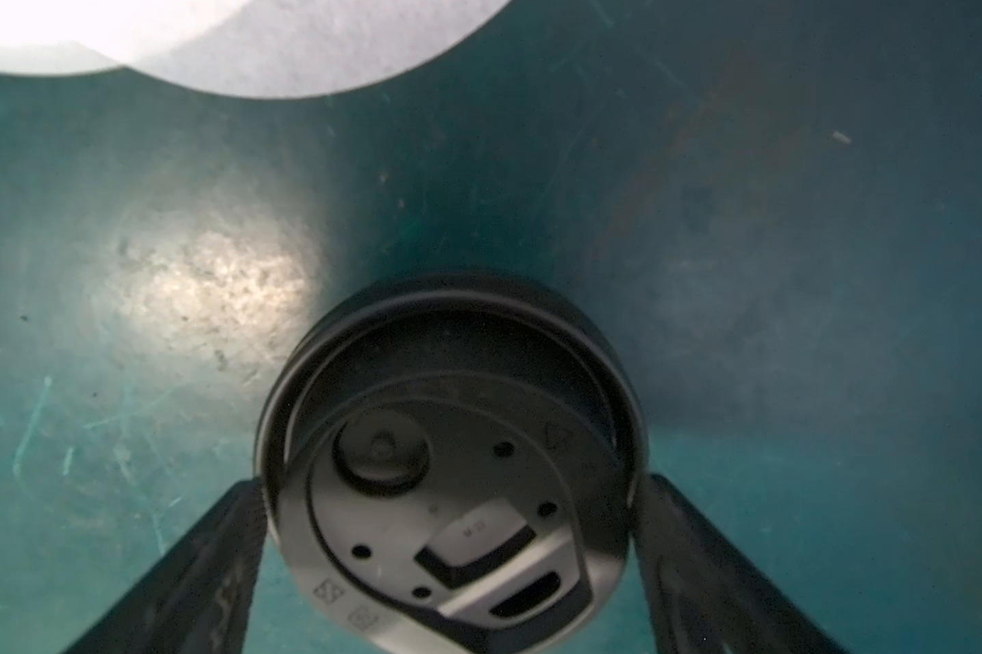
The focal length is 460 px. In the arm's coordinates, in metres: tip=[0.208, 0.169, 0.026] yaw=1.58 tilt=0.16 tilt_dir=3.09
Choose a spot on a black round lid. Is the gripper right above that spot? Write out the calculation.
Black round lid: at (453, 475)
Where the gripper would land: (439, 521)
Offset right in the picture ≈ 0.002 m
Offset up in the picture ≈ 0.012 m
Picture right, in the arm's axes = (cos(yaw), sin(yaw)) = (cos(1.58), sin(1.58)) = (-0.009, 1.000)
Picture up, in the arm's axes = (-sin(yaw), cos(yaw)) = (-1.000, -0.009)
Move = offset right × picture right + offset up × picture up = 0.002 × (-0.009, 1.000) + 0.012 × (-1.000, -0.009) = (-0.012, 0.002) m
New position = tip + move = (0.208, 0.169) + (-0.012, 0.002) = (0.196, 0.171) m
Distance to move = √((-0.012)² + 0.002²) = 0.012 m
Lined up (within 0.02 m)? 0.012 < 0.02, so yes
